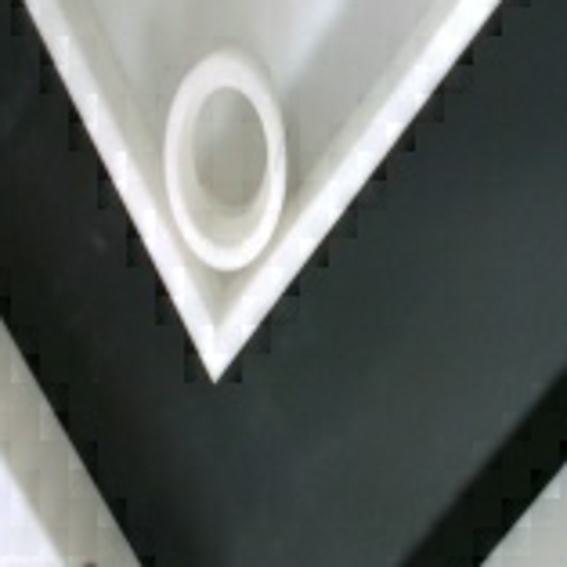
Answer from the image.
How far is point (442, 250) from where the picture was taken, in cm? Roughly is fine.

19 centimeters

How far from the camera would you say point (110, 290) is, in cm? Roughly is fine.

19 centimeters

I'd like the distance from the camera to point (41, 359). Measure in cm. Roughly is fine.

19 centimeters

Which one's further back, point (92, 507) or point (446, 23)?

point (92, 507)

How far off is point (446, 23) from point (464, 225), in cm? Roughly is fine.

5 centimeters

distance point (442, 250) and point (323, 200)
Measure in cm. Roughly is fine.

5 centimeters

What's the depth of point (464, 225) in this frame, in cm? Roughly is fine.

19 centimeters

How far off is point (323, 200) from whoever took this picture, in cm? Roughly is fine.

16 centimeters

